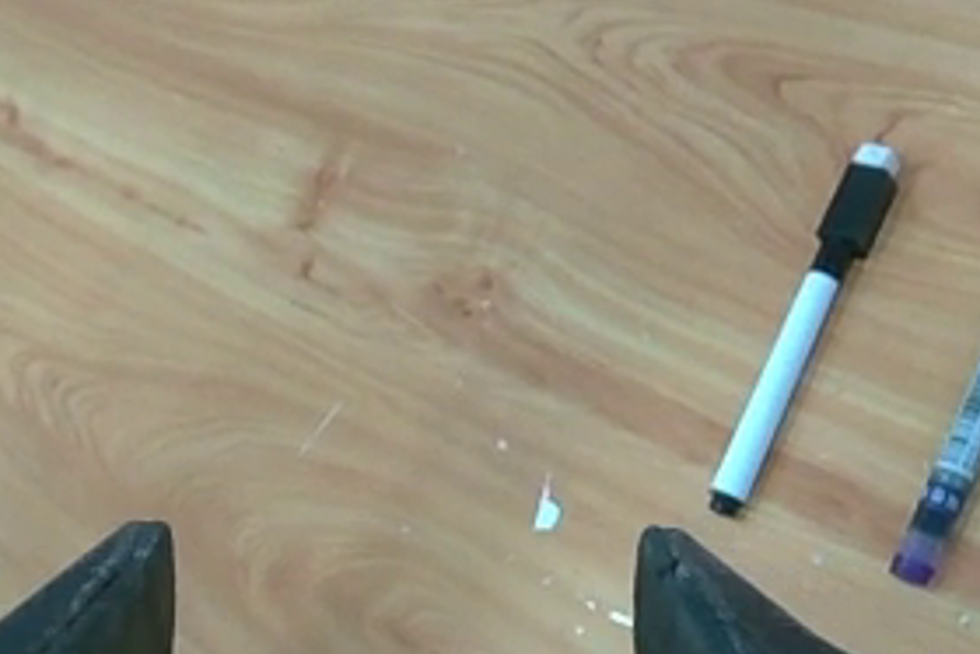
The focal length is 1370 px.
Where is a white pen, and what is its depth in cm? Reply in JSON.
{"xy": [848, 229], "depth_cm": 36.8}
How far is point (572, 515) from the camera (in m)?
0.392
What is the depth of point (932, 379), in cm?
35.1
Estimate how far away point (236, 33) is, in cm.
57.0
